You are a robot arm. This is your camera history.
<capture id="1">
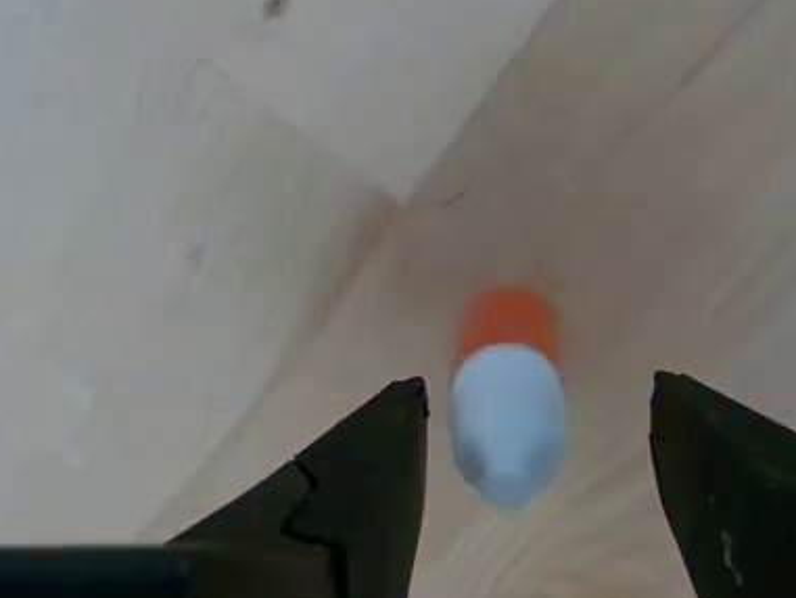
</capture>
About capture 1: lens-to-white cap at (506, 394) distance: 105 mm
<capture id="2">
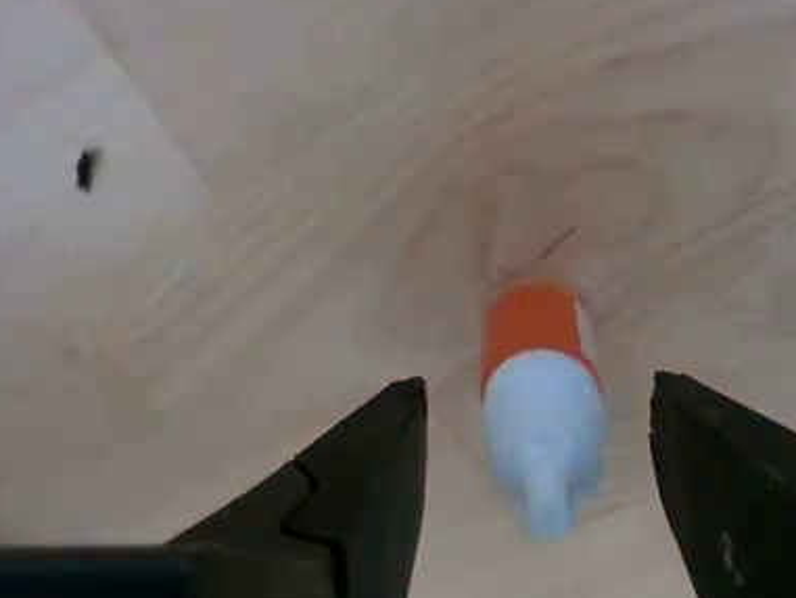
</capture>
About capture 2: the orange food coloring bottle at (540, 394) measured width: 17 mm
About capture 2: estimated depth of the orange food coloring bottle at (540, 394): 96 mm
